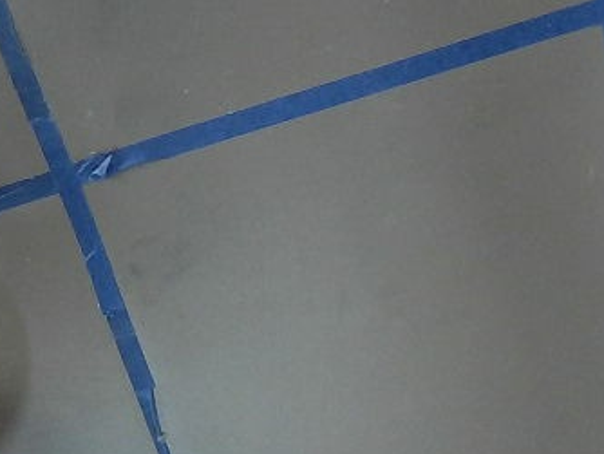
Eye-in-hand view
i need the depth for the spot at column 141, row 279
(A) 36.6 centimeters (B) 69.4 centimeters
(A) 36.6 centimeters
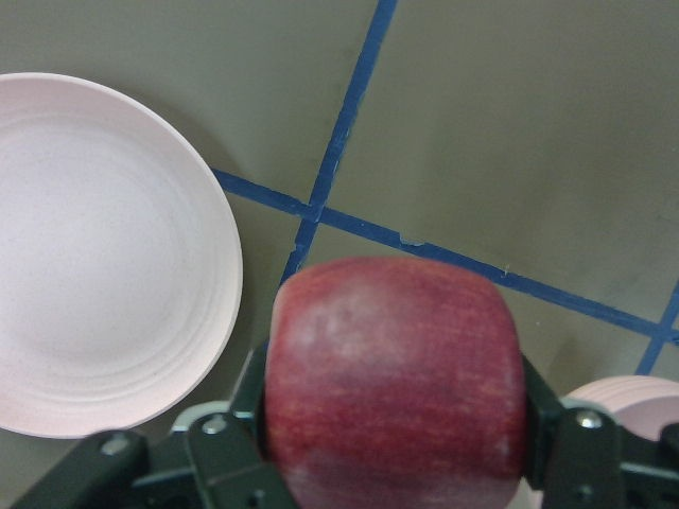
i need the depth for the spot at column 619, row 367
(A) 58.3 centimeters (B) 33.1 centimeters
(B) 33.1 centimeters
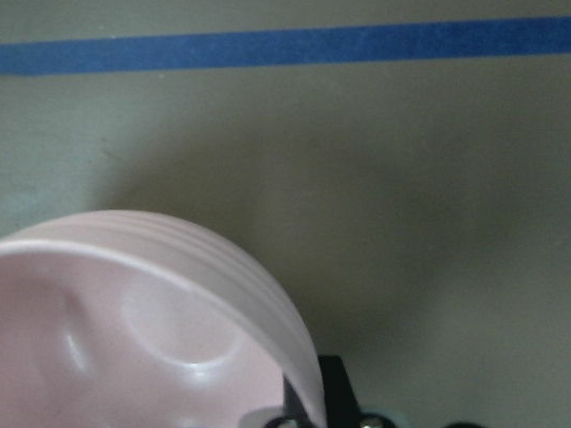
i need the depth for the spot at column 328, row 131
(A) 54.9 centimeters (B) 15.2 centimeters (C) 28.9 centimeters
(B) 15.2 centimeters
